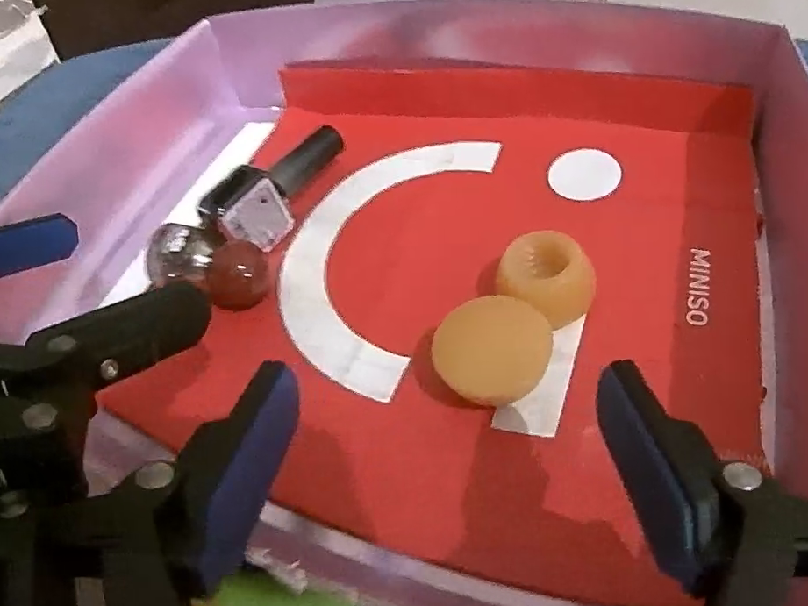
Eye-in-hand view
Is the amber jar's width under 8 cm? Yep.
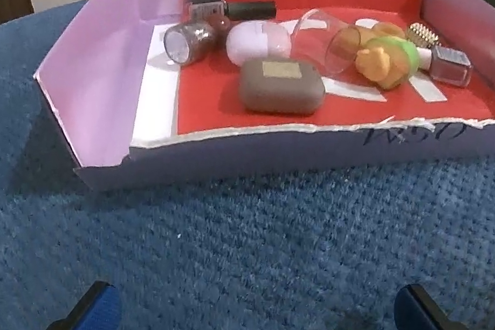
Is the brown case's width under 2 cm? Nope.
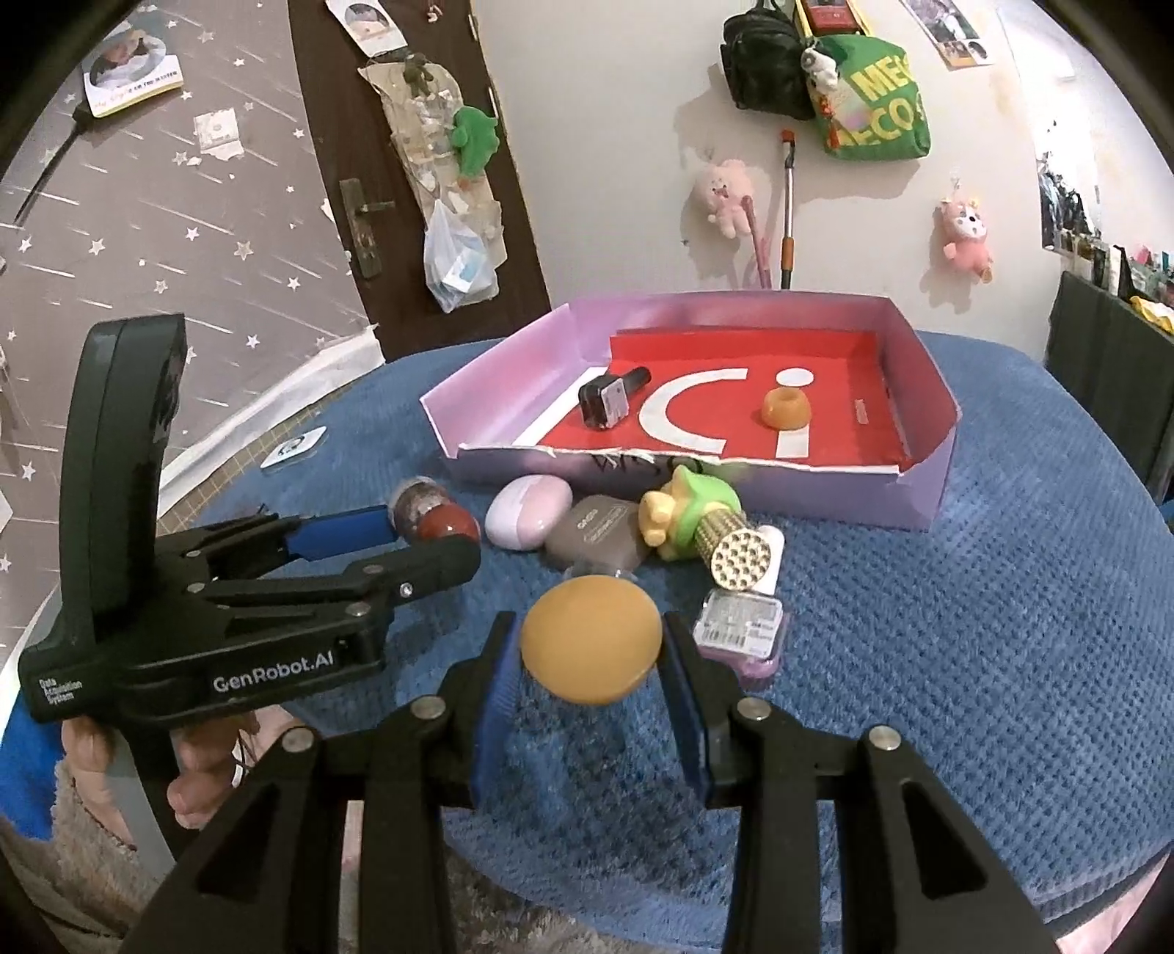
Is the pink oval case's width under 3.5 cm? Nope.
